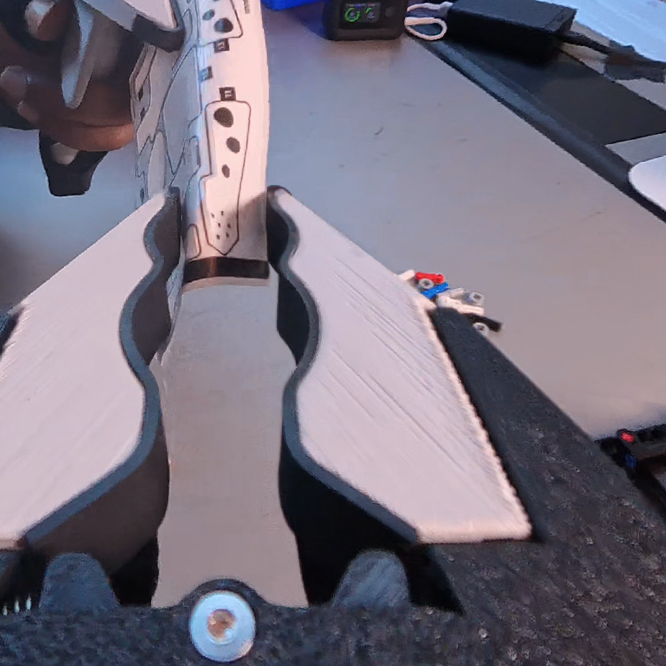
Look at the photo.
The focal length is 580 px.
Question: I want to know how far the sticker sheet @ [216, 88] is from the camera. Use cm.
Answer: The depth of the sticker sheet @ [216, 88] is 13.1 centimetres.

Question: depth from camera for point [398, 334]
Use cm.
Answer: The depth of point [398, 334] is 9.5 centimetres.

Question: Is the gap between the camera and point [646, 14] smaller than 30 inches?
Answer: no

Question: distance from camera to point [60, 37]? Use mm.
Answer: The range from the camera to point [60, 37] is 184 millimetres.

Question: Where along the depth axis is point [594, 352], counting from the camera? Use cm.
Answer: Point [594, 352] is at a depth of 32.3 centimetres.

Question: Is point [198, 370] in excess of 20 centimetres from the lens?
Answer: yes

